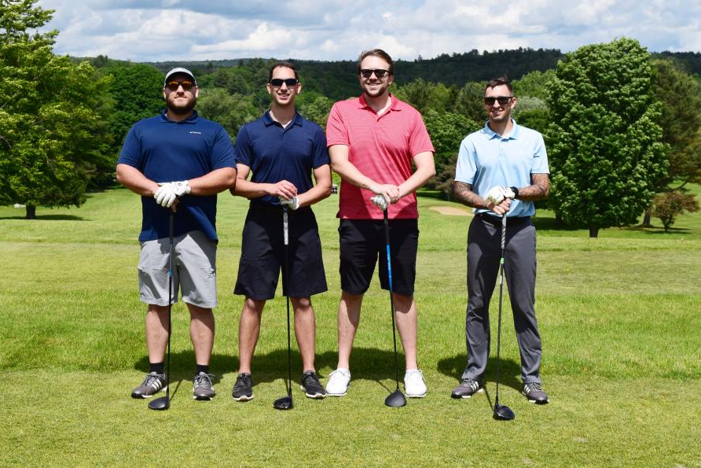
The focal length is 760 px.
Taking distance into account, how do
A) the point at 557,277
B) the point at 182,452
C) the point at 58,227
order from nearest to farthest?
1. the point at 182,452
2. the point at 557,277
3. the point at 58,227

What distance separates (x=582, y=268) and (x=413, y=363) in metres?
8.41

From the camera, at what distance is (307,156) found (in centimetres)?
596

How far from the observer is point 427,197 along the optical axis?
70.5 m

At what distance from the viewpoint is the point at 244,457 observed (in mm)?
4466

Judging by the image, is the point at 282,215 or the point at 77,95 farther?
the point at 77,95

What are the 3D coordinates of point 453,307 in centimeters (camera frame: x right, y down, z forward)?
(132, 94, 983)

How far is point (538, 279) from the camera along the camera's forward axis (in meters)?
12.7

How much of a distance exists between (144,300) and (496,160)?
119 inches

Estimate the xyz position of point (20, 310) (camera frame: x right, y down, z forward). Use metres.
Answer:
(-3.92, 0.90, 8.98)

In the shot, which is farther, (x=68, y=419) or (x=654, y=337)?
(x=654, y=337)

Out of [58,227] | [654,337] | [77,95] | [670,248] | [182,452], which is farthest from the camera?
[77,95]

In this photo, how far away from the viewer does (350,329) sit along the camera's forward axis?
639 cm

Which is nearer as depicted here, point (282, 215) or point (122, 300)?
point (282, 215)

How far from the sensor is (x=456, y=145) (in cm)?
7089

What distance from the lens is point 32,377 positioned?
627cm

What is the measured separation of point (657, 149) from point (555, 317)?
3142 cm

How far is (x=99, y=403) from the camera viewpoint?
5.55 metres

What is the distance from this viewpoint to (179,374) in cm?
675

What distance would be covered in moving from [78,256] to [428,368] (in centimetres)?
1026

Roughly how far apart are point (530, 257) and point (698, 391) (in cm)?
167

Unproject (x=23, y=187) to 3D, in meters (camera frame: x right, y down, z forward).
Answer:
(-15.01, -2.13, 34.81)

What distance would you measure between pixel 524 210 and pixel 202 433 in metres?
3.01
